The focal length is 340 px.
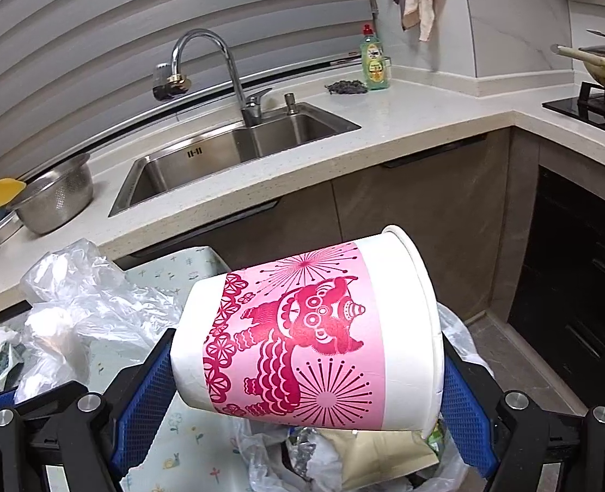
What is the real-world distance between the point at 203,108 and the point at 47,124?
57.1 centimetres

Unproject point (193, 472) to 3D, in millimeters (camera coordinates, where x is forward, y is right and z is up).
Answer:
(248, -100, -209)

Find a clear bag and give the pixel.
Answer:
(356, 484)

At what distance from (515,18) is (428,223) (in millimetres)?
696

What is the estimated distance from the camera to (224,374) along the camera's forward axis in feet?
0.32

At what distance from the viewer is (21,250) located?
64.0cm

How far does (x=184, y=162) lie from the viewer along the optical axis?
979 millimetres

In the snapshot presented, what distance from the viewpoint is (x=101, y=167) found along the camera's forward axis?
964 millimetres

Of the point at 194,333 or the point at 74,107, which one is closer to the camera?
the point at 194,333

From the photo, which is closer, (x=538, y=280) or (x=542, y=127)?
(x=542, y=127)

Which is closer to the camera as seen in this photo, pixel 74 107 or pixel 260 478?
pixel 260 478

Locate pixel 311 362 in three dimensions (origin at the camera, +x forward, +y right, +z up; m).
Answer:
(0.093, 0.002, -0.033)

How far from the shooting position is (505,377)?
2.963 ft

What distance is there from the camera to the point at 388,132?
64.3cm

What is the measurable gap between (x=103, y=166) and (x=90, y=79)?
305mm

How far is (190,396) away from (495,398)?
0.09 metres

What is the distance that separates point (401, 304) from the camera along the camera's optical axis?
94mm

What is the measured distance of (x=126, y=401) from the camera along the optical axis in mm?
74
